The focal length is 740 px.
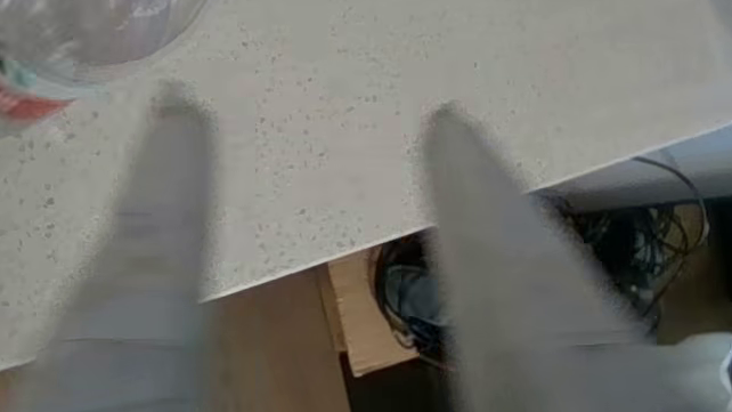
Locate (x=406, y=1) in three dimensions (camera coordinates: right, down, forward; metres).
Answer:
(0.024, -0.133, 0.480)

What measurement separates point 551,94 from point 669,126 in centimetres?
15.9

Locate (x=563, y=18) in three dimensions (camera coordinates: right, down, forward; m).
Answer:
(0.152, -0.148, 0.599)

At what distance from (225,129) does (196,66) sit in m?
0.036

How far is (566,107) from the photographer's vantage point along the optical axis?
1.937ft

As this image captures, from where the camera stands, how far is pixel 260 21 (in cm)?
40.0

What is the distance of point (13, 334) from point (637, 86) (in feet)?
1.790

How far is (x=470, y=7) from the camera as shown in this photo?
0.523 metres

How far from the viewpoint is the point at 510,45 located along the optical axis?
0.552 m

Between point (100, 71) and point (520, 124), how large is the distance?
40.3 centimetres

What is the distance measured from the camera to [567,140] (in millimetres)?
587

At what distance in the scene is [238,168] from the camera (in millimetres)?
384

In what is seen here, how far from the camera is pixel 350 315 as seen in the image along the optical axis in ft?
4.357

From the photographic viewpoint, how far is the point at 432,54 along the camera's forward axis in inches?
19.45

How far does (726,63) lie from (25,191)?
2.251 ft

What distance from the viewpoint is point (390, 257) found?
1322mm

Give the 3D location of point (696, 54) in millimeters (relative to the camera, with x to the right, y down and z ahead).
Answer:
(302, -142, 725)

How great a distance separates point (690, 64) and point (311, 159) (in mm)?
453
